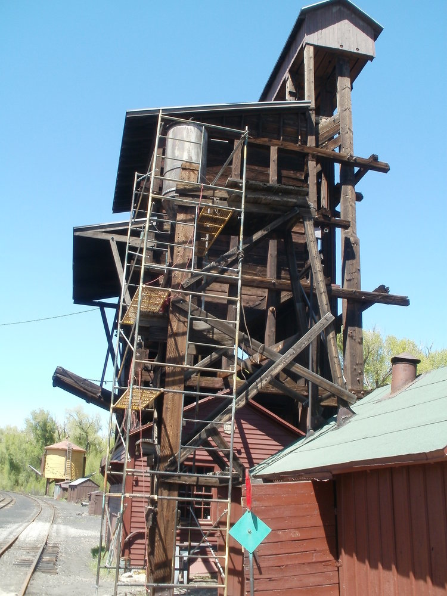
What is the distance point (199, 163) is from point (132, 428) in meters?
7.64

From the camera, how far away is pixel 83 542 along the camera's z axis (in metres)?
21.9

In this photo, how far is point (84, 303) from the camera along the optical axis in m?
17.8

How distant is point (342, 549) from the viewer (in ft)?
26.5

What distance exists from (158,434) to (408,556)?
516 cm

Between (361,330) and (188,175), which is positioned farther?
(361,330)

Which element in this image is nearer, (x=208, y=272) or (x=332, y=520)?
(x=332, y=520)

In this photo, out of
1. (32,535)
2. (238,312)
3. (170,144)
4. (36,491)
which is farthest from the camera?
(36,491)

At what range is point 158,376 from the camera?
11305mm

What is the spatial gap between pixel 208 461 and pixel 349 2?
43.9 ft

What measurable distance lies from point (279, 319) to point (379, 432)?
30.7ft

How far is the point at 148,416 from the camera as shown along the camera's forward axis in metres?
14.6

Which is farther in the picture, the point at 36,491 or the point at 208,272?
the point at 36,491

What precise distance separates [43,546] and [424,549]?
16.6 m

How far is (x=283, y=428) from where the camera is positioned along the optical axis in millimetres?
14812

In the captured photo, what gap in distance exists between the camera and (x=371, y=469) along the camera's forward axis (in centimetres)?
734

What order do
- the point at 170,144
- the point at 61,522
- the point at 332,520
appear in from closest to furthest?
1. the point at 332,520
2. the point at 170,144
3. the point at 61,522

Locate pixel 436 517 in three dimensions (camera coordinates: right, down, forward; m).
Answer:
(2.22, 2.28, 5.86)

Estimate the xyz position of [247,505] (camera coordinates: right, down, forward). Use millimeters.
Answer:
(317, 2795, 7559)

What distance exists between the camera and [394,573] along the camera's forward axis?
21.4 feet

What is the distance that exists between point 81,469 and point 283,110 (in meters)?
70.5

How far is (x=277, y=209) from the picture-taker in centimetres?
1195

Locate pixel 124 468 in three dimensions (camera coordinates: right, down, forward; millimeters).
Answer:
(-1513, 2610, 8617)
